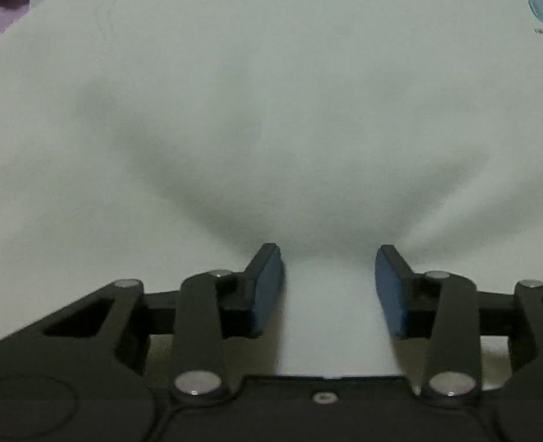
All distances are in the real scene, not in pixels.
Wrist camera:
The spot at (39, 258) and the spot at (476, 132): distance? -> roughly 17.1 cm
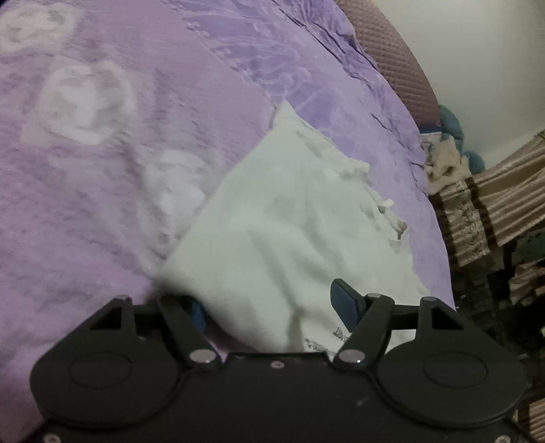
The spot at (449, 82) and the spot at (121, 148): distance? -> roughly 243.2 cm
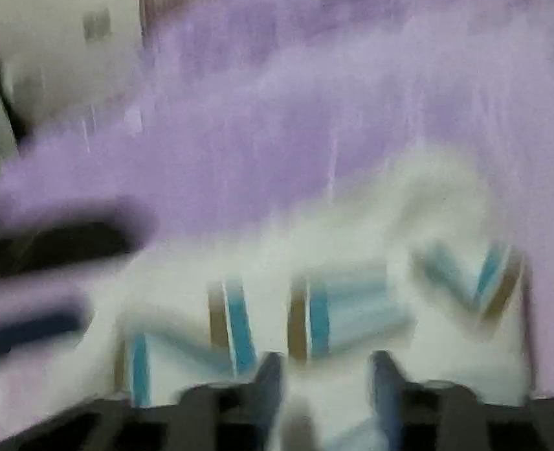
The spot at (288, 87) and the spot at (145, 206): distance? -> roughly 41.2 cm
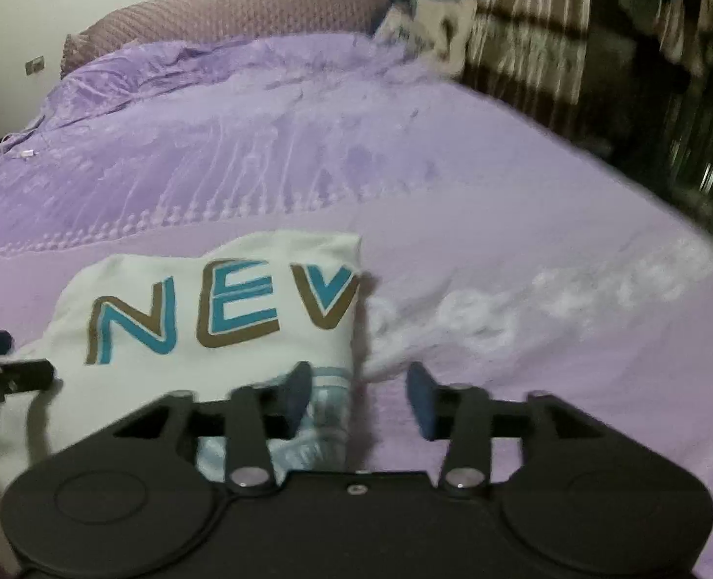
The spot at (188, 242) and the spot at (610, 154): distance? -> roughly 197.7 cm
